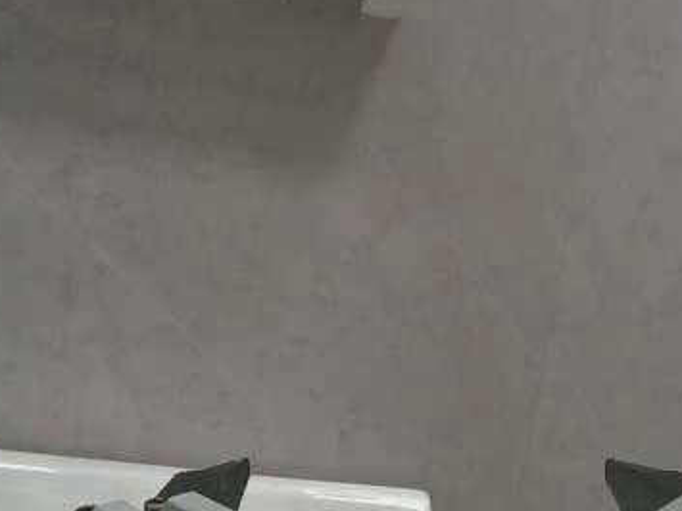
Give me the range from the camera to point x=596, y=398.
=> approx. 616 mm
Check whether the distance from the camera to point x=312, y=339 is below 270 mm. (Y/N)
=> N
Can you tell if point x=18, y=364 is more than 400 mm away from the camera? (Y/N)
=> Y
Depth to point x=375, y=6, please.
=> approx. 537 mm
